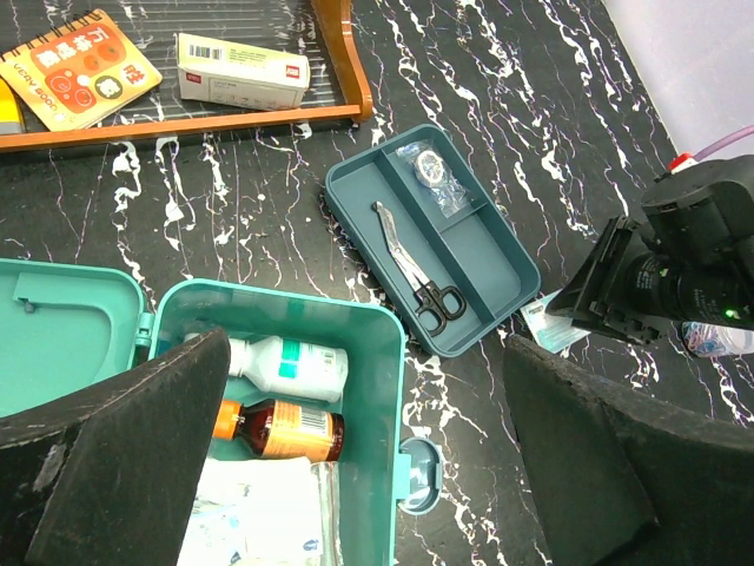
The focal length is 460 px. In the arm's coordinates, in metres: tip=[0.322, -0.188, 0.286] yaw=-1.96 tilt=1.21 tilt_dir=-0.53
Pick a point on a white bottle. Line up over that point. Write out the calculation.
White bottle: at (286, 366)
Spot straight below the gripper: (262, 397)
Error right in the image ≈ 0.013 m
Error up in the image ≈ 0.023 m
Image right, in the arm's axes = (cos(yaw), sin(yaw)) = (cos(-1.96), sin(-1.96)) = (-0.379, -0.925)
Image up, in the arm's axes = (-sin(yaw), cos(yaw)) = (0.925, -0.379)
Move = error right × image right + error up × image up = 0.013 × (-0.379, -0.925) + 0.023 × (0.925, -0.379) = (0.016, -0.021) m
New position = tip + move = (0.322, -0.188) + (0.016, -0.021) = (0.338, -0.209) m
Length of the move = √(0.016² + (-0.021)²) = 0.026 m
Lined up before the move (within 0.02 m)? 0.026 ≥ 0.02, so no
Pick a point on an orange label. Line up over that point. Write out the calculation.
Orange label: at (302, 430)
Spot straight below the gripper: (262, 397)
Error right in the image ≈ 0.028 m
Error up in the image ≈ -0.025 m
Image right, in the arm's axes = (cos(yaw), sin(yaw)) = (cos(-1.96), sin(-1.96)) = (-0.379, -0.925)
Image up, in the arm's axes = (-sin(yaw), cos(yaw)) = (0.925, -0.379)
Move = error right × image right + error up × image up = 0.028 × (-0.379, -0.925) + (-0.025) × (0.925, -0.379) = (-0.034, -0.016) m
New position = tip + move = (0.322, -0.188) + (-0.034, -0.016) = (0.288, -0.204) m
Length of the move = √((-0.034)² + (-0.016)²) = 0.038 m
Lined up before the move (within 0.02 m)? 0.038 ≥ 0.02, so no
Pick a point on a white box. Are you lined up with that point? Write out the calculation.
White box: at (242, 76)
Spot straight below the gripper: (262, 397)
Error right in the image ≈ -0.044 m
Error up in the image ≈ 0.270 m
Image right, in the arm's axes = (cos(yaw), sin(yaw)) = (cos(-1.96), sin(-1.96)) = (-0.379, -0.925)
Image up, in the arm's axes = (-sin(yaw), cos(yaw)) = (0.925, -0.379)
Move = error right × image right + error up × image up = -0.044 × (-0.379, -0.925) + 0.270 × (0.925, -0.379) = (0.266, -0.062) m
New position = tip + move = (0.322, -0.188) + (0.266, -0.062) = (0.588, -0.250) m
Length of the move = √(0.266² + (-0.062)²) = 0.273 m
Lined up (within 0.02 m)? 0.273 ≥ 0.02, so no
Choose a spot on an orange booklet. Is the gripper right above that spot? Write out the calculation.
Orange booklet: at (77, 73)
Spot straight below the gripper: (262, 397)
Error right in the image ≈ -0.179 m
Error up in the image ≈ 0.268 m
Image right, in the arm's axes = (cos(yaw), sin(yaw)) = (cos(-1.96), sin(-1.96)) = (-0.379, -0.925)
Image up, in the arm's axes = (-sin(yaw), cos(yaw)) = (0.925, -0.379)
Move = error right × image right + error up × image up = -0.179 × (-0.379, -0.925) + 0.268 × (0.925, -0.379) = (0.316, 0.064) m
New position = tip + move = (0.322, -0.188) + (0.316, 0.064) = (0.638, -0.124) m
Length of the move = √(0.316² + 0.064²) = 0.322 m
Lined up (within 0.02 m)? 0.322 ≥ 0.02, so no
